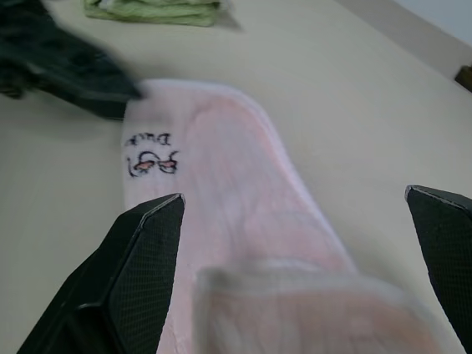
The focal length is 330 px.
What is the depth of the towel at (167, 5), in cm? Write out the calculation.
Real span ~ 16.1 cm
Edge pixels: (83, 5), (225, 5)
Span in pixels = 225 - 83 = 142 px
Distance from the camera = focal length * real span / span in pixels = 330 * 16.1 / 142 = 37.4 cm
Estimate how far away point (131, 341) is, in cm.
6.4
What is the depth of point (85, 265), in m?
0.064
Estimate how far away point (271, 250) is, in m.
0.185
